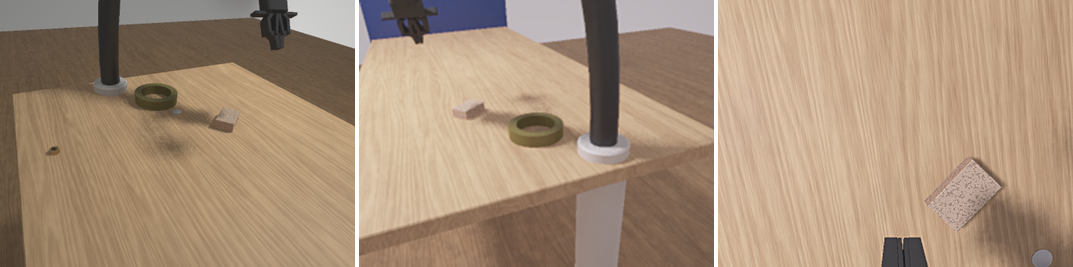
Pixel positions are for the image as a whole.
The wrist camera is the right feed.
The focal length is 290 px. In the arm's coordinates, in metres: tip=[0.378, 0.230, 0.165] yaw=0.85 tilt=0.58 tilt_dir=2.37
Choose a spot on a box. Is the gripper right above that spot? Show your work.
Box: at (963, 193)
Where the gripper would land: (884, 183)
Gap right in the picture ~ 0.077 m
Gap up in the picture ~ -0.007 m
Picture right, in the arm's axes = (cos(yaw), sin(yaw)) = (cos(0.85), sin(0.85)) = (0.660, 0.751)
Picture up, in the arm's axes = (-sin(yaw), cos(yaw)) = (-0.751, 0.660)
Move = gap right * picture right + gap up * picture up = 0.077 * (0.660, 0.751) + (-0.007) * (-0.751, 0.660) = (0.056, 0.053) m
New position = tip + move = (0.378, 0.230) + (0.056, 0.053) = (0.434, 0.283) m
Distance to move = sqrt(0.056**2 + 0.053**2) = 0.077 m
Lined up (within 0.02 m)? 0.077 >= 0.02, so no
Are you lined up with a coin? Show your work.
Coin: at (1041, 258)
Where the gripper would land: (884, 183)
Gap right in the picture ~ 0.172 m
Gap up in the picture ~ -0.086 m
Picture right, in the arm's axes = (cos(yaw), sin(yaw)) = (cos(0.85), sin(0.85)) = (0.660, 0.751)
Picture up, in the arm's axes = (-sin(yaw), cos(yaw)) = (-0.751, 0.660)
Move = gap right * picture right + gap up * picture up = 0.172 * (0.660, 0.751) + (-0.086) * (-0.751, 0.660) = (0.178, 0.072) m
New position = tip + move = (0.378, 0.230) + (0.178, 0.072) = (0.556, 0.302) m
Distance to move = sqrt(0.178**2 + 0.072**2) = 0.192 m
Lined up (within 0.02 m)? 0.192 >= 0.02, so no
